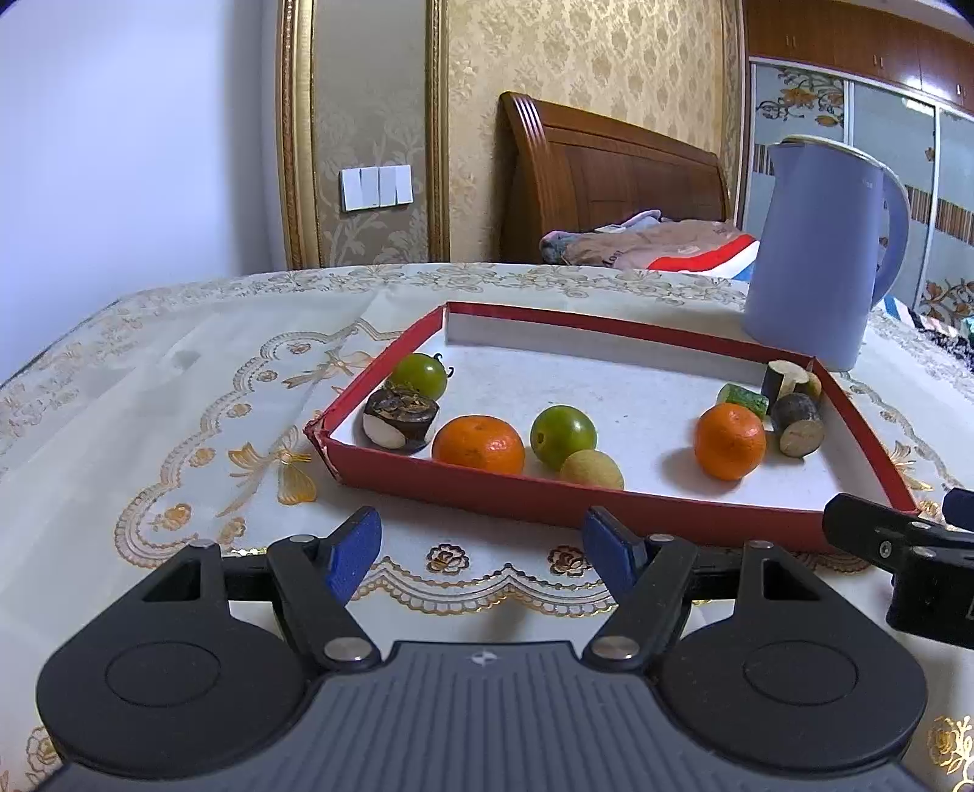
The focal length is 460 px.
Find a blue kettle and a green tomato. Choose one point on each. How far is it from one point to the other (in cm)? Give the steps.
Blue kettle: pixel (822, 250), depth ≈ 33.1 cm
Green tomato: pixel (420, 376), depth ≈ 27.3 cm
Difference across the image ≈ 39.0 cm
Depth difference = 33.1 - 27.3 = 5.8 cm
Total distance = √(difference across the image² + depth difference²) = √(39.0² + 5.8²) = 39.4 cm
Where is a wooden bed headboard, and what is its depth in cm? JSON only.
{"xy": [609, 177], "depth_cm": 134.8}
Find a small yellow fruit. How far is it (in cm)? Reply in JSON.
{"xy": [592, 470], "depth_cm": 20.1}
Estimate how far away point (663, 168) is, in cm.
160.3
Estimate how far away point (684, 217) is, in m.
1.793
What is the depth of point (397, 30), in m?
0.729
